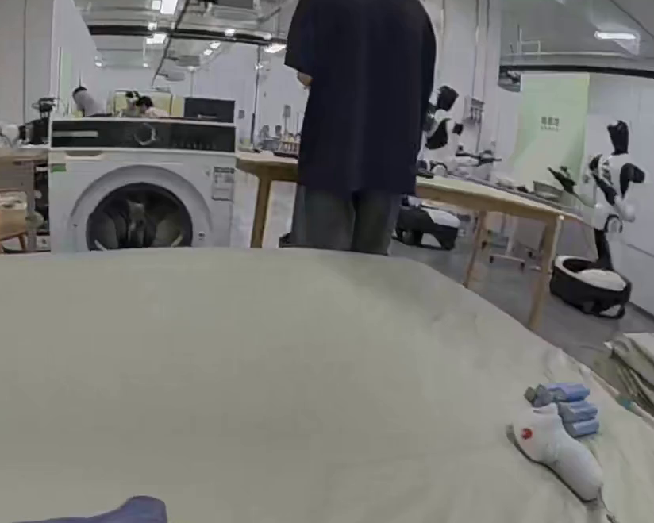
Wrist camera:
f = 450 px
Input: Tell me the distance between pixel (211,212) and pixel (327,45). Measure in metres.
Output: 0.63
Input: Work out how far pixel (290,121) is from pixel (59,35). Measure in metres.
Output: 4.52
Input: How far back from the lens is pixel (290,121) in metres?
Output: 8.57
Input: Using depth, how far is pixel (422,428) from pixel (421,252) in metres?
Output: 3.89
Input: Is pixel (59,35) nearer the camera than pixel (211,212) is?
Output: No.
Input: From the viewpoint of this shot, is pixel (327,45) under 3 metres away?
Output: Yes.
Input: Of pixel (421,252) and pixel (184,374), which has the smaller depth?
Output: pixel (184,374)
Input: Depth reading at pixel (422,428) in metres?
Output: 0.45
